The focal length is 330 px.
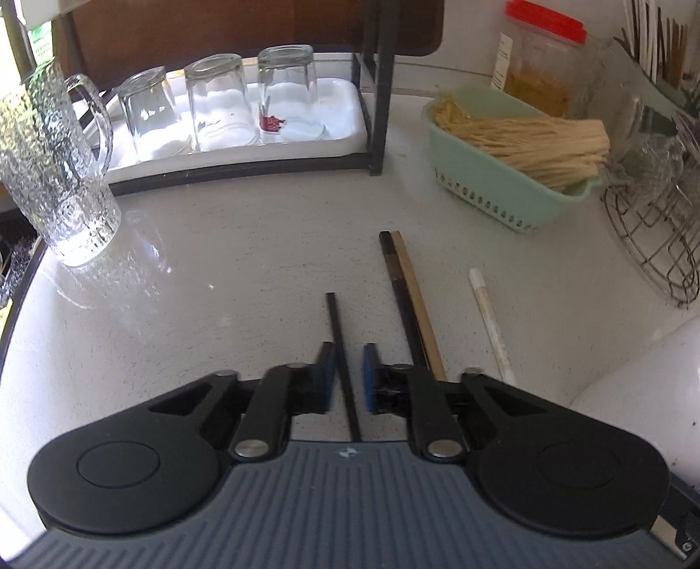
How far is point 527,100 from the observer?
0.272m

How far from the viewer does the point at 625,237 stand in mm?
241

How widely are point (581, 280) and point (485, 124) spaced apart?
14.3 cm

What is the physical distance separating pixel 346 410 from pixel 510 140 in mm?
215

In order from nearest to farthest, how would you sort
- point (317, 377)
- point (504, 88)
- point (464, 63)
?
point (317, 377) → point (504, 88) → point (464, 63)

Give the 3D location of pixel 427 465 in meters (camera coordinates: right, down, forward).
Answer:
(0.015, 0.037, 0.055)

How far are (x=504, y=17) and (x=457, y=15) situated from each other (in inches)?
2.32

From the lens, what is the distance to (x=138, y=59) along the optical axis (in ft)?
0.697

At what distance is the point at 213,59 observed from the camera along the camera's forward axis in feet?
0.735

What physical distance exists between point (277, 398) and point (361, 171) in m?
0.226

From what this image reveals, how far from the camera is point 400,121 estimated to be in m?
0.325

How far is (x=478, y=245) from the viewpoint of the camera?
227mm

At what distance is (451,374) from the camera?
17.2 centimetres

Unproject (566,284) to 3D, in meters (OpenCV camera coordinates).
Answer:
(0.165, 0.006, 0.210)

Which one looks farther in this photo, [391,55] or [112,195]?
[112,195]

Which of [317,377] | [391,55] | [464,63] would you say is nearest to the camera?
[317,377]

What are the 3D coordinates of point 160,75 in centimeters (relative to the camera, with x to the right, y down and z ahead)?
(-17.5, -18.7, 22.5)

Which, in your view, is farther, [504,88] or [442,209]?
[504,88]

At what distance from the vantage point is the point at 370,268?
21.3 cm

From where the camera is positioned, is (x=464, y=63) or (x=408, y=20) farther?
(x=464, y=63)

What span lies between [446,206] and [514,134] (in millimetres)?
81

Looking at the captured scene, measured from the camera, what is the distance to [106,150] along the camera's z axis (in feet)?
0.718

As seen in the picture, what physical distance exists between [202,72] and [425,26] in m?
0.199
